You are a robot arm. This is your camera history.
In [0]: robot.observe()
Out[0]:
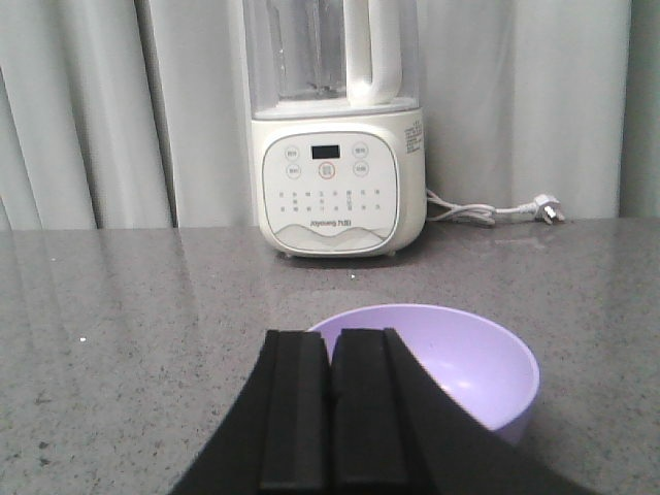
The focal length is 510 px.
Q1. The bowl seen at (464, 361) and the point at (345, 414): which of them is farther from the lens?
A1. bowl seen at (464, 361)

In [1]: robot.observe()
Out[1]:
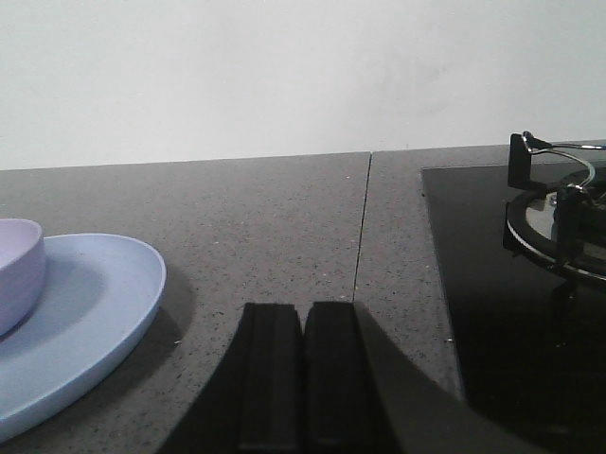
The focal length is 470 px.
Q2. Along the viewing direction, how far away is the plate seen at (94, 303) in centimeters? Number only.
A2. 33.0

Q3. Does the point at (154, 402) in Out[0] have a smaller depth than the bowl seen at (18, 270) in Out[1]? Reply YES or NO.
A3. NO

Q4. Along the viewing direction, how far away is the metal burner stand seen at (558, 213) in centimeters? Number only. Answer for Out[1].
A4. 33.3

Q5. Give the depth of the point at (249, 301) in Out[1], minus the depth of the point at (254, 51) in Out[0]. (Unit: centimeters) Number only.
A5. -28.1

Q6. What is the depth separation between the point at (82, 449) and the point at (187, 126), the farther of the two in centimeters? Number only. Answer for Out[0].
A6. 43.1

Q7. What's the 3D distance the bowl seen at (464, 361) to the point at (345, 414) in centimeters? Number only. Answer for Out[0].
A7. 24.7

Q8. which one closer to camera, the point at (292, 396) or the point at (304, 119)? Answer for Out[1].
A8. point at (292, 396)

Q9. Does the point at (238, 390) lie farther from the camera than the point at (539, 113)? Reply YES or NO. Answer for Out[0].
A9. NO

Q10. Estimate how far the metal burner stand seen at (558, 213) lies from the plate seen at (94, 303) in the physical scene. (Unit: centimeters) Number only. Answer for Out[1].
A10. 33.0

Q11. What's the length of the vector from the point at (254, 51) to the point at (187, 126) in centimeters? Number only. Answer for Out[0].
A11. 19.3

